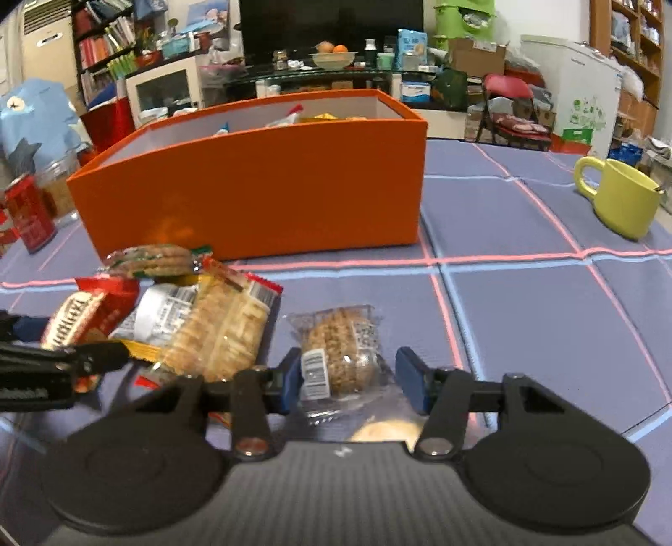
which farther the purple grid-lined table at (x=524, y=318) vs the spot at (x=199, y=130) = The spot at (x=199, y=130).
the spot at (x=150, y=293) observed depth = 16.9 cm.
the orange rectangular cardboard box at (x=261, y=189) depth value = 20.2 cm.
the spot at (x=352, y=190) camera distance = 21.1 cm.
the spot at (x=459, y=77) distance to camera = 119.4 cm.
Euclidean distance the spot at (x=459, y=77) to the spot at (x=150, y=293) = 155.2 cm.
